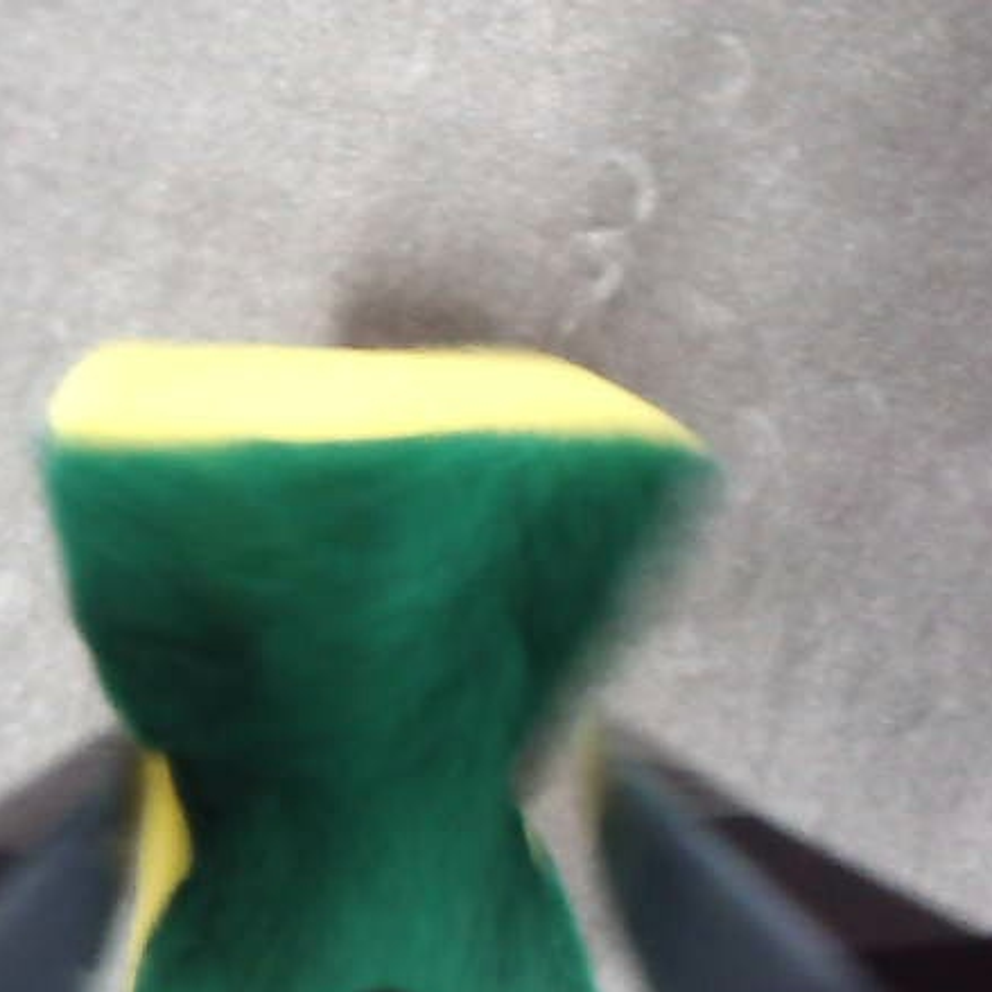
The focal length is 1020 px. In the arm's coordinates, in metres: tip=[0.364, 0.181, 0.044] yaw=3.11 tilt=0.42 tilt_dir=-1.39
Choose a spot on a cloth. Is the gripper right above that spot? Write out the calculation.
Cloth: pixel (353, 724)
Spot straight below the gripper: (369, 736)
Gap right in the image ~ -0.001 m
Gap up in the image ~ 0.003 m
Image right, in the arm's axes = (cos(yaw), sin(yaw)) = (cos(3.11), sin(3.11)) = (-1.000, 0.032)
Image up, in the arm's axes = (-sin(yaw), cos(yaw)) = (-0.032, -1.000)
Move = gap right * image right + gap up * image up = -0.001 * (-1.000, 0.032) + 0.003 * (-0.032, -1.000) = (0.001, -0.003) m
New position = tip + move = (0.364, 0.181) + (0.001, -0.003) = (0.365, 0.178) m
Distance to move = sqrt(0.001**2 + (-0.003)**2) = 0.003 m
Lined up (within 0.02 m)? 0.003 < 0.02, so yes
